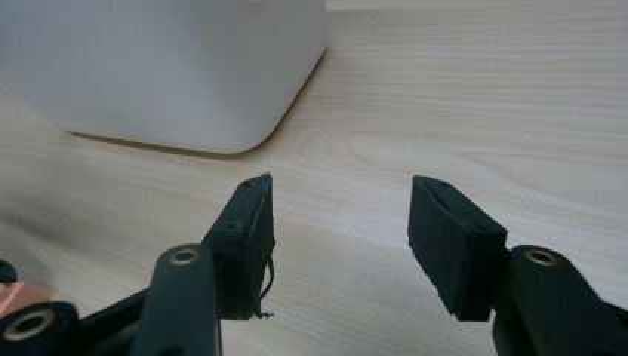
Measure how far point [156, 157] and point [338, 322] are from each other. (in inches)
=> 7.4
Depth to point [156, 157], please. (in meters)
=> 0.249
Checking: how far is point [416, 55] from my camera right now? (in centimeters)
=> 26.1
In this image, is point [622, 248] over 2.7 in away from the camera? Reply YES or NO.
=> YES
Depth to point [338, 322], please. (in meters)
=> 0.142
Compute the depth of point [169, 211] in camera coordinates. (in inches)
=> 8.2
